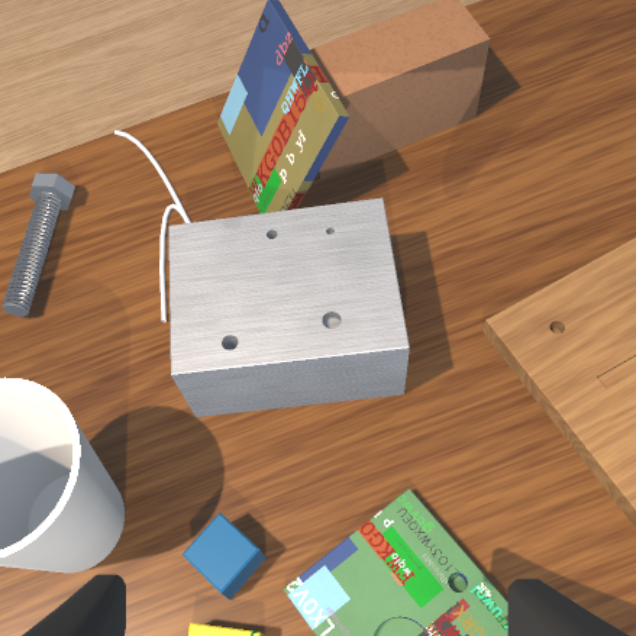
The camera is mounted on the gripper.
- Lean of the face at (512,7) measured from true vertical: 90 deg
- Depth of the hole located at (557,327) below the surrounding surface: 0.008 m
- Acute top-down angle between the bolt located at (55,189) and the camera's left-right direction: 84 deg
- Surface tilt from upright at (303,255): 90 deg
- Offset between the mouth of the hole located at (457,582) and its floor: 0.008 m
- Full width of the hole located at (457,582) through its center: 0.009 m
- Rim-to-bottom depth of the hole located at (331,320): 0.006 m
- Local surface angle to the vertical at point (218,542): 90 deg
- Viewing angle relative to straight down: 27 deg
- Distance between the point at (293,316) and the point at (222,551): 0.115 m
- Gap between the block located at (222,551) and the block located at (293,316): 0.059 m
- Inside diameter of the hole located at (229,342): 0.008 m
